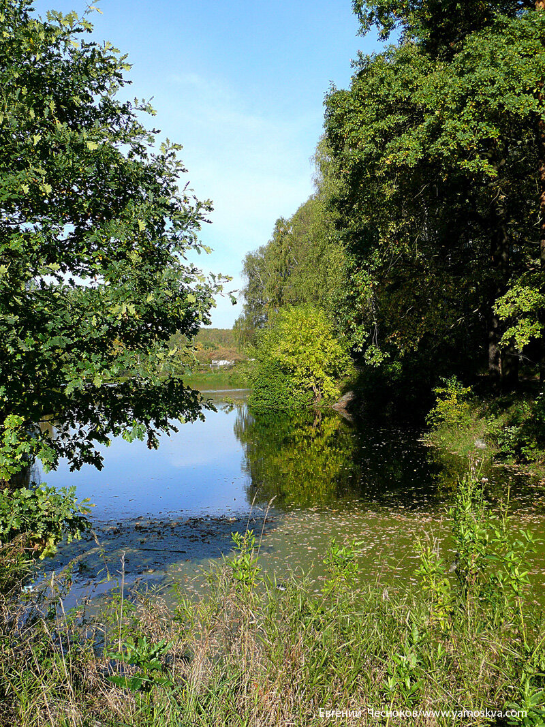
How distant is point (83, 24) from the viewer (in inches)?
225

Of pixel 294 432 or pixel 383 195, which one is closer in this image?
pixel 383 195

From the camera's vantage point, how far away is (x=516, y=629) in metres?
3.69

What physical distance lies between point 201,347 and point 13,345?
6.43 ft

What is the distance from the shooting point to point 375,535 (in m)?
9.14

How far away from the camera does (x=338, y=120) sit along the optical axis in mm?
14039

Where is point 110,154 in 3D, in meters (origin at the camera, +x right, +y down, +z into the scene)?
(-1.73, -2.23, 5.33)

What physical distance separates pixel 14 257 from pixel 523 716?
5.40 m

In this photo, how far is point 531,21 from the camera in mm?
10953

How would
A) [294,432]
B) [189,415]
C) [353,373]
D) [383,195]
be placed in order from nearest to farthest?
[189,415] → [383,195] → [294,432] → [353,373]

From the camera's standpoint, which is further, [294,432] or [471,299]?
[294,432]

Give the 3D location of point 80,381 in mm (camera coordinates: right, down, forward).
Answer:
(-1721, 158, 4473)

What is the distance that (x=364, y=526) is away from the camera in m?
9.82

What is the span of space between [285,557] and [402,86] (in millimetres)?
11422

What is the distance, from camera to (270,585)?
459 centimetres

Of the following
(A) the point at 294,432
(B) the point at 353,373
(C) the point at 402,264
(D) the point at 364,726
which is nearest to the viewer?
(D) the point at 364,726

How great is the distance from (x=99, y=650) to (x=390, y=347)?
2303cm

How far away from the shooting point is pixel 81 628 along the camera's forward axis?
4.59 meters

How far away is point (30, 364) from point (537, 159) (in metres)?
14.0

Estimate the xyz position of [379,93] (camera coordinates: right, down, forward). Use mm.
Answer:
(2690, -6765, 12539)

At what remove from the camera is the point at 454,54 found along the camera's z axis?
13758 mm

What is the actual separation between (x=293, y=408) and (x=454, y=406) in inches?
684
